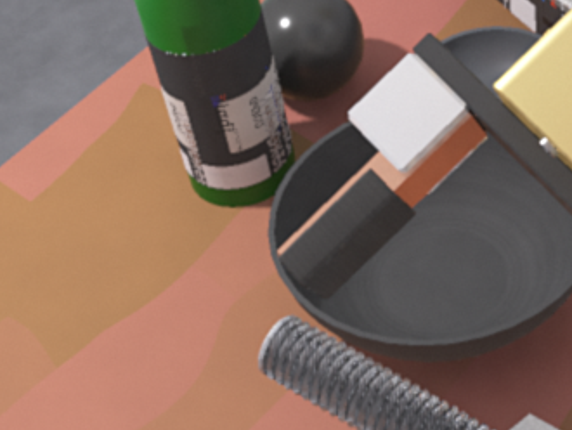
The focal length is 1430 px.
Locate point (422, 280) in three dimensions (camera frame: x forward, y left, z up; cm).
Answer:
(71.3, -6.8, -3.3)

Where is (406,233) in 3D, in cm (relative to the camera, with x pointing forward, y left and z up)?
(73.6, -6.2, -0.9)

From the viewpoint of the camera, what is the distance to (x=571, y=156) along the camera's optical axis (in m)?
0.292

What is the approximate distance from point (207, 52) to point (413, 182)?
38.3 cm

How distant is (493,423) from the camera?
65.3cm

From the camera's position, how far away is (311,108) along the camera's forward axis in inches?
32.31

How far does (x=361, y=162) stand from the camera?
73.7 centimetres

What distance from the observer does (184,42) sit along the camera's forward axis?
693 mm

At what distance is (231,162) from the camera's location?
75.1 cm

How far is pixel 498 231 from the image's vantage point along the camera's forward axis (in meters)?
0.725

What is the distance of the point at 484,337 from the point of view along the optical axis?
2.039 ft

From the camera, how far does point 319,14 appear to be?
2.556 ft

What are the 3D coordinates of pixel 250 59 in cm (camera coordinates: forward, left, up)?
(71.2, 1.8, 7.7)

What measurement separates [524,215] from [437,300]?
6.5cm
